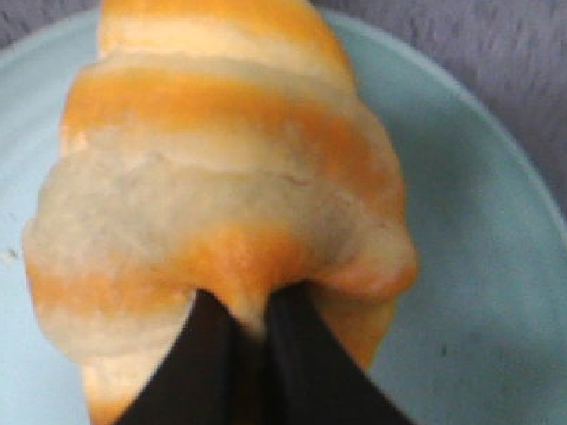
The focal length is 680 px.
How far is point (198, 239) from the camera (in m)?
0.104
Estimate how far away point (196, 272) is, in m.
0.104
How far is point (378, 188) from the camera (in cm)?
12.5
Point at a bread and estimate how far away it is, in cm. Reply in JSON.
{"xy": [225, 168], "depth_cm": 10.9}
